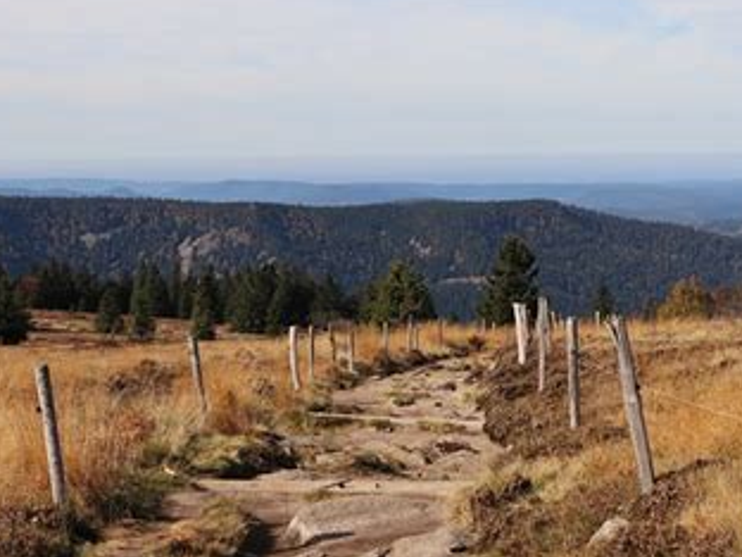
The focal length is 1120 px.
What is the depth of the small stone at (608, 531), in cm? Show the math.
Endpoints: (591, 545), (624, 518)
Real span ≈ 36.4 cm
Span in pixels = √((624 − 591)² + (545 − 518)²) = 43 px
Distance = focal length × real span / span in pixels = 1120 × 36.4 / 43 = 948.1 cm
